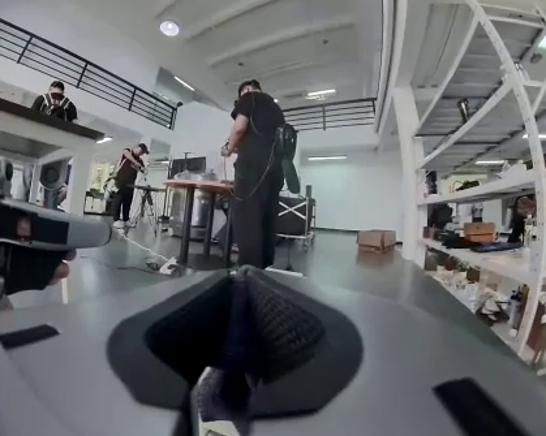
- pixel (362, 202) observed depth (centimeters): 573.4
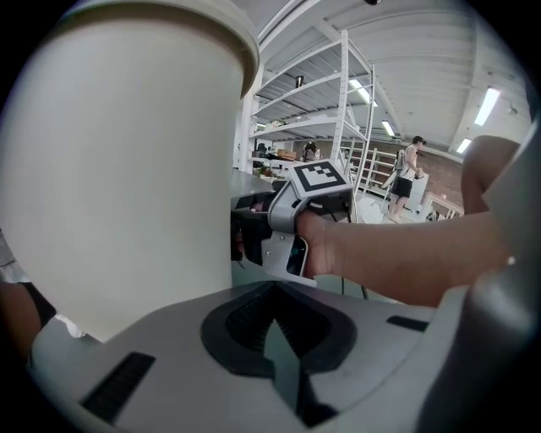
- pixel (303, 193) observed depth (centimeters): 13.2
